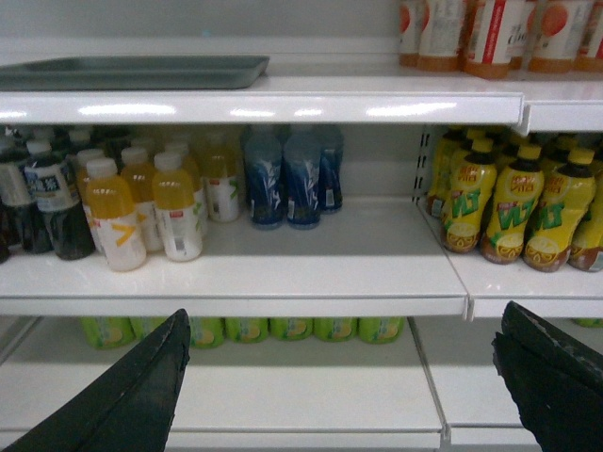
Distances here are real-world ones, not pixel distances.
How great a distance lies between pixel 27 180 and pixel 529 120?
729 millimetres

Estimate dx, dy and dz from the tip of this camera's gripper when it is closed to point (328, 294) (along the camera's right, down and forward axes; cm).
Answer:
(2.3, 7.2, 48.8)

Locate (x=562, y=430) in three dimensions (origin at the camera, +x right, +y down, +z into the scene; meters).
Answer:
(0.054, 0.042, 0.079)

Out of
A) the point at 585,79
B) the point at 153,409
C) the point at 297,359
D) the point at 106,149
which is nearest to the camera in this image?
the point at 153,409

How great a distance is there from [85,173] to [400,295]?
55.1cm

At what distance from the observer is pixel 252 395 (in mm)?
730

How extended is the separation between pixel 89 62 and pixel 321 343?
2.316 ft

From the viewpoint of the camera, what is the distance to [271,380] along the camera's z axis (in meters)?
0.760

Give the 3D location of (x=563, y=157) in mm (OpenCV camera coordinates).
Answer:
(408, -121, 595)

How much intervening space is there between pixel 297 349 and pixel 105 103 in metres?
0.608

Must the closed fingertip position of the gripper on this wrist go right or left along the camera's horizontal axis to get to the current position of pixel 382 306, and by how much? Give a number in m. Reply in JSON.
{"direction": "right", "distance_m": 0.107}

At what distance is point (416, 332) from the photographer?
0.869m

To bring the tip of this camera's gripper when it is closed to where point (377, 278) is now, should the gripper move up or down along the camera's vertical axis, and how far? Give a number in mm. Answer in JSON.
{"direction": "down", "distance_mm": 52}

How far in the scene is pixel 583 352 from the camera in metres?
0.079

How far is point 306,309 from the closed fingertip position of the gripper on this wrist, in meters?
0.498

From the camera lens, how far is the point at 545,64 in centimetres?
62.9

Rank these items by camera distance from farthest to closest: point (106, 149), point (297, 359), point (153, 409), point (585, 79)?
point (297, 359) > point (106, 149) > point (585, 79) > point (153, 409)

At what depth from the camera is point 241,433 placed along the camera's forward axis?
675mm

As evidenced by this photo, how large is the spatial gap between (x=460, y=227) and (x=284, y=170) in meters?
0.340

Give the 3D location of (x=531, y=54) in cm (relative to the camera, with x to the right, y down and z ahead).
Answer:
(39.0, -31.3, 65.0)

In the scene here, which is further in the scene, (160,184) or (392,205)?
(392,205)

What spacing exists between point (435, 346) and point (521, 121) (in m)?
0.552

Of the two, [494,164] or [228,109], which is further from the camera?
[494,164]

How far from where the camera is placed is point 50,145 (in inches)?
24.76

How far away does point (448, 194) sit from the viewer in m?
0.764

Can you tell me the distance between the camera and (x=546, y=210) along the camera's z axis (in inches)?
23.58
